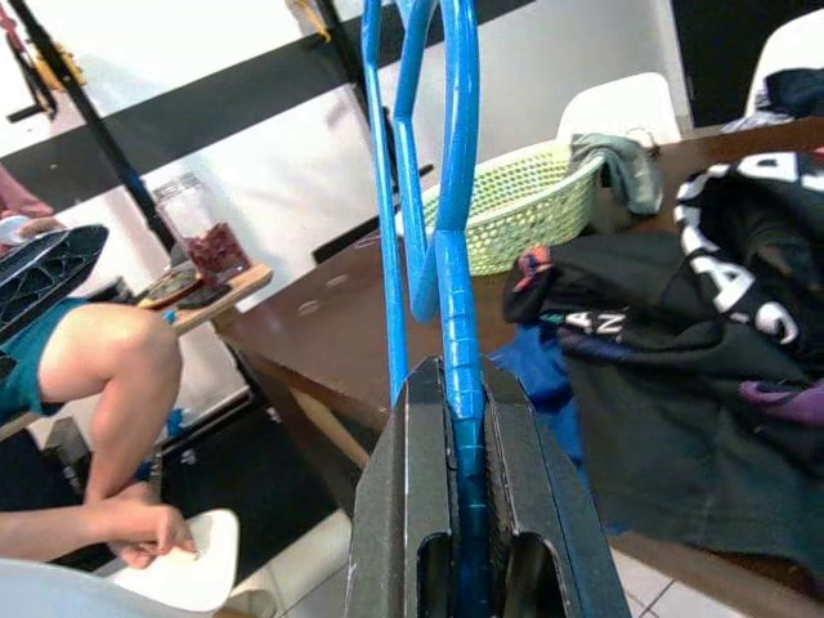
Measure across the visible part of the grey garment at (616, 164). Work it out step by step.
True size ~ 12.7 cm
Edges: (578, 135), (662, 198)
Size in pixels = sqrt((662 - 578)**2 + (198 - 135)**2) = 105 px
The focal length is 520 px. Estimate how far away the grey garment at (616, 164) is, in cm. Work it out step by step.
Distance from the camera = focal length * true size / size in pixels = 520 * 12.7 / 105 = 62.9 cm
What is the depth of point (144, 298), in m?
1.295
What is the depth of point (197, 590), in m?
0.809
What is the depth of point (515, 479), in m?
0.072
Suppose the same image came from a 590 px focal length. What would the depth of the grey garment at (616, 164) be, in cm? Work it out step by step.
Distance from the camera = focal length * true size / size in pixels = 590 * 12.7 / 105 = 71.4 cm
